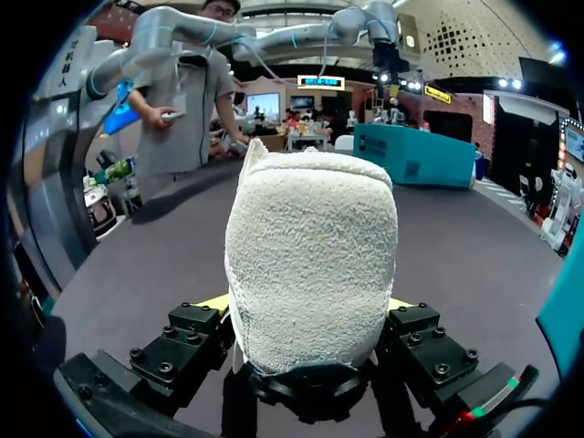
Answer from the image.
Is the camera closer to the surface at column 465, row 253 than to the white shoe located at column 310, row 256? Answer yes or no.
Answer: No
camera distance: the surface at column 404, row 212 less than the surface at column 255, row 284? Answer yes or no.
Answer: No
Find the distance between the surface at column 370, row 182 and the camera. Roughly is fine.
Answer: Estimated at 6 centimeters.
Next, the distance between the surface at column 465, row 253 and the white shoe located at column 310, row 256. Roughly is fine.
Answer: roughly 25 centimeters
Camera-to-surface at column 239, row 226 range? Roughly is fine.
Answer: It's roughly 6 centimeters from the lens.
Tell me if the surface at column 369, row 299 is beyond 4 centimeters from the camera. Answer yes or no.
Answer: Yes
